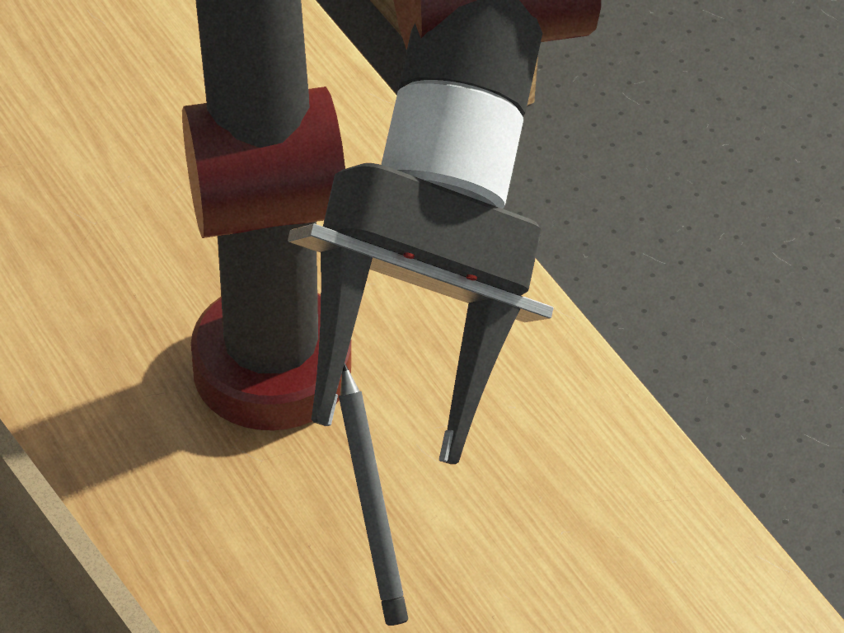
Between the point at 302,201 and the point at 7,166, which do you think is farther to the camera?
the point at 7,166

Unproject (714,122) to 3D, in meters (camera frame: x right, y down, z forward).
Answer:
(0.324, -0.215, 2.622)

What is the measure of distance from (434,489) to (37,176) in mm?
391

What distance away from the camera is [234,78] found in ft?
4.454

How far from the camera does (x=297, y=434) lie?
153.2 cm

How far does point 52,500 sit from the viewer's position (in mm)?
1401

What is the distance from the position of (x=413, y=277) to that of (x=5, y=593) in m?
0.472

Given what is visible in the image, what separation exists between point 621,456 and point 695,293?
94.8 centimetres

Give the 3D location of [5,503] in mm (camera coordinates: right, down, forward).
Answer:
(-259, 116, 1469)

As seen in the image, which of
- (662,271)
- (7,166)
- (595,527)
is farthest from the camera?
(662,271)

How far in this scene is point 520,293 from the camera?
110.1cm

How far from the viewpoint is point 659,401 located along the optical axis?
2.359m

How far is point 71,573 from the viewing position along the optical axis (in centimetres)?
140.2

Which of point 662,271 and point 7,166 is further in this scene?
point 662,271

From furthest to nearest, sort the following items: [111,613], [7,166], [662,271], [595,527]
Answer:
[662,271], [7,166], [595,527], [111,613]

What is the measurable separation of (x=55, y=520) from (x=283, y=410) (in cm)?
18.7

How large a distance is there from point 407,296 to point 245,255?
20.1 centimetres

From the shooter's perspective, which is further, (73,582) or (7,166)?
(7,166)

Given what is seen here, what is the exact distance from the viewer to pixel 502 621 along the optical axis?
1.441 meters

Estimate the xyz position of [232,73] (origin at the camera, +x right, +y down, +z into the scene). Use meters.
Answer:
(-0.109, -0.139, 1.356)

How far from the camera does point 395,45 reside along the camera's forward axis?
2692 millimetres

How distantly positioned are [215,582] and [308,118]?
295mm

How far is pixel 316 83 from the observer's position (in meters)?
1.748
